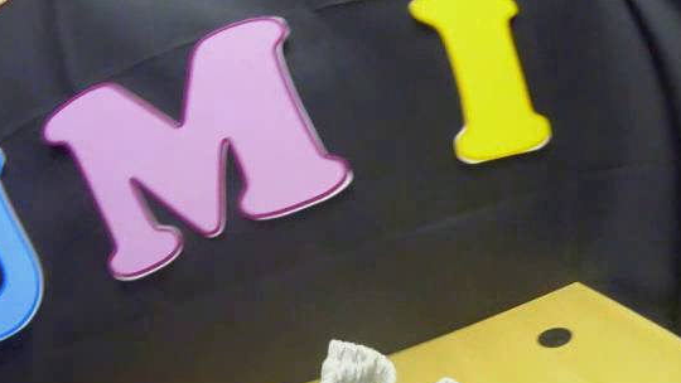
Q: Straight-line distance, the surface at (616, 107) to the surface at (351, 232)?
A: That's roughly 50.6 cm.
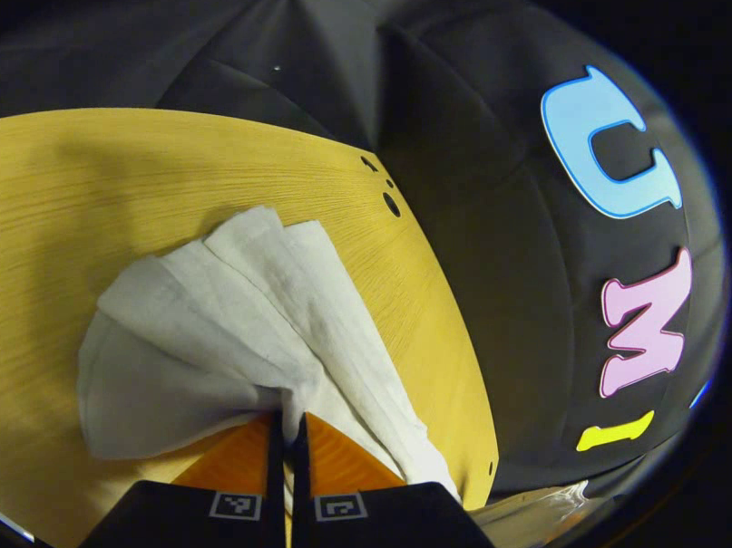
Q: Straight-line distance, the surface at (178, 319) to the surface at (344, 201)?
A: That's roughly 26.8 cm.
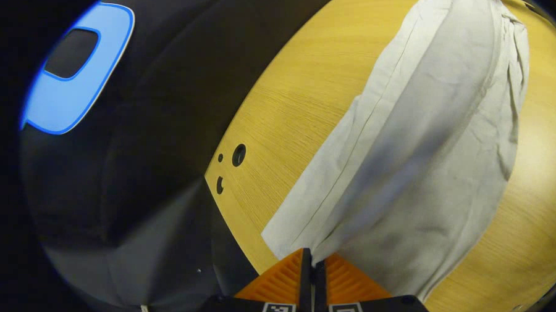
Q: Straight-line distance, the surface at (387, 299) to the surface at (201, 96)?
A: That's roughly 49.0 cm.
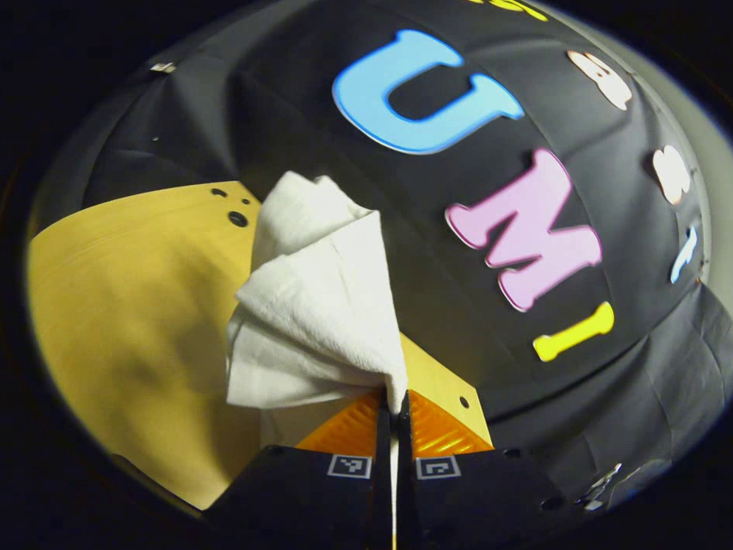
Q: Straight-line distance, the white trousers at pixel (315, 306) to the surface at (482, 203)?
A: That's roughly 42.5 cm.
